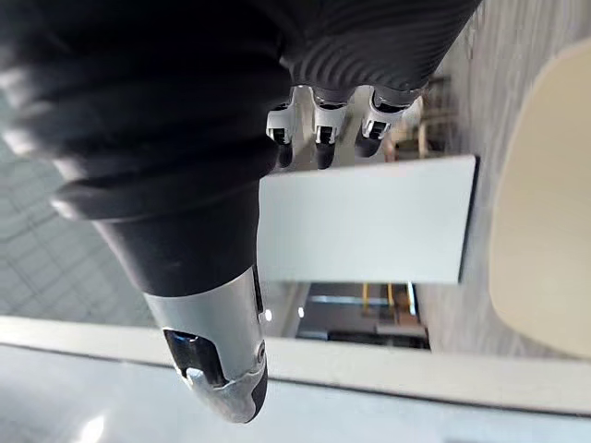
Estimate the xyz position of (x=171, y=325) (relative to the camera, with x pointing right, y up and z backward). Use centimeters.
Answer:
(-2.8, -2.3, -6.7)

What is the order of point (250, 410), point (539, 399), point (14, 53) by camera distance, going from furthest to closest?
point (539, 399) > point (250, 410) > point (14, 53)

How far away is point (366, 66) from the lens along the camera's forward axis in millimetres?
88

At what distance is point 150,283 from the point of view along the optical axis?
0.06 meters

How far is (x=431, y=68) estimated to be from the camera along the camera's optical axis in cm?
9.6

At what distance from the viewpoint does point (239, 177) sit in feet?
0.19

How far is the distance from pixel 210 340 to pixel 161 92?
0.06m

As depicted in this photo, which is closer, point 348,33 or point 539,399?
point 348,33

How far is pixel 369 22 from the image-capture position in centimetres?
6.9

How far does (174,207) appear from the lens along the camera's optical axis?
0.172 ft

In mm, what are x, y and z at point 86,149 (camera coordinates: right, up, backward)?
(-34, 14, -47)

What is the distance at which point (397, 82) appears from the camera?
0.322 feet

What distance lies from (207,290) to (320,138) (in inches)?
5.29

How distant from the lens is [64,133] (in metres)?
0.05

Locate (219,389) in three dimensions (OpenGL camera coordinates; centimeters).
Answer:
(-1.9, -4.3, -7.6)

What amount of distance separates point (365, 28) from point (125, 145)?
0.07 m

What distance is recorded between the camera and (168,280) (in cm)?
6.0

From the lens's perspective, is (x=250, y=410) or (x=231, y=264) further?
(x=250, y=410)

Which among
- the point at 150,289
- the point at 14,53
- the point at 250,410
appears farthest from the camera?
the point at 250,410

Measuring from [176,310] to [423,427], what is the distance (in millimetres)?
645

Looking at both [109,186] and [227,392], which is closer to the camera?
[109,186]

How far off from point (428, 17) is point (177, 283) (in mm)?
91

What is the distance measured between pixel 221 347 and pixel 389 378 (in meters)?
0.54
